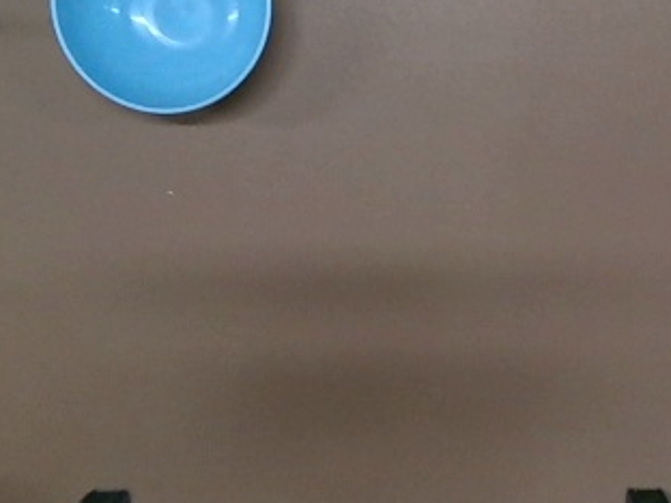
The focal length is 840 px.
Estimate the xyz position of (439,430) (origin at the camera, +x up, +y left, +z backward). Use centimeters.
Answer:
(-13.0, -7.7, -61.3)

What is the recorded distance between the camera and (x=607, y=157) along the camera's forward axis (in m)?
0.564

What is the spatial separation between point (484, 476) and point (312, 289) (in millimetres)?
188

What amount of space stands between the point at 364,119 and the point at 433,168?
0.059m

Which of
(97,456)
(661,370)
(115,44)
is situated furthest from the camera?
(97,456)

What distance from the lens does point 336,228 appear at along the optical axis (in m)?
0.590

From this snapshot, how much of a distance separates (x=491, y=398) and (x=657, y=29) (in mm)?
288

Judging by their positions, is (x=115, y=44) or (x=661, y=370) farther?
(x=661, y=370)

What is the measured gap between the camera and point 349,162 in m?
0.580

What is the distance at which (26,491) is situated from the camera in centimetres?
64.8

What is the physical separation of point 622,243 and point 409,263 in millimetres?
152

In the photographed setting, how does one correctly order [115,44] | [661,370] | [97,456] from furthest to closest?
[97,456] > [661,370] > [115,44]

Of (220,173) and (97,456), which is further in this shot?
(97,456)

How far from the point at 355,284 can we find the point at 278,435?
126 mm

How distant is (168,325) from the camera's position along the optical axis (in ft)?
2.014

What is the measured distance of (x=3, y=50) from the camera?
58.4cm

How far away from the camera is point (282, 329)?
0.608m

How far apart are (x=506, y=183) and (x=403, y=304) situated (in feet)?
0.369

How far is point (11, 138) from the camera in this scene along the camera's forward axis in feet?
1.955

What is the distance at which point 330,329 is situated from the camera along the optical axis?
0.605 metres

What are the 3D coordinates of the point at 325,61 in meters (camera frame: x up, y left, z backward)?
(0.130, 0.006, -0.567)

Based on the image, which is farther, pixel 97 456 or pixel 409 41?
pixel 97 456

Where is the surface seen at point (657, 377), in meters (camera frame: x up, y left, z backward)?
(-0.092, -0.234, -0.592)
